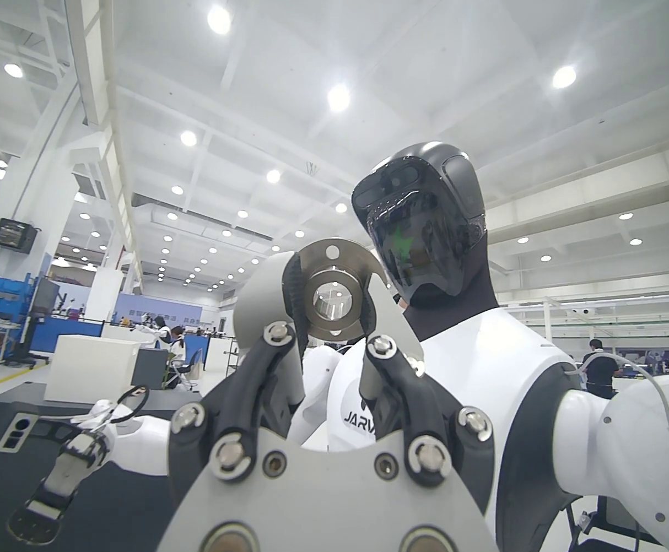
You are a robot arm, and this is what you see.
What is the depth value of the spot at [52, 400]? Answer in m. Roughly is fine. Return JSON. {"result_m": 0.8}
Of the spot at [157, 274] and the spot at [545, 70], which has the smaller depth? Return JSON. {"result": "spot at [545, 70]"}
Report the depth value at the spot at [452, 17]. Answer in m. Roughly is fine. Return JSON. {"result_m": 2.8}
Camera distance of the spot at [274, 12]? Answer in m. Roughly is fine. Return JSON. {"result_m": 3.0}
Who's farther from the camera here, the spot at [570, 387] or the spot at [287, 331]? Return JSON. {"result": "spot at [570, 387]"}
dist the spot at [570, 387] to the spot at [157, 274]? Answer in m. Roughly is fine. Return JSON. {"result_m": 8.8}
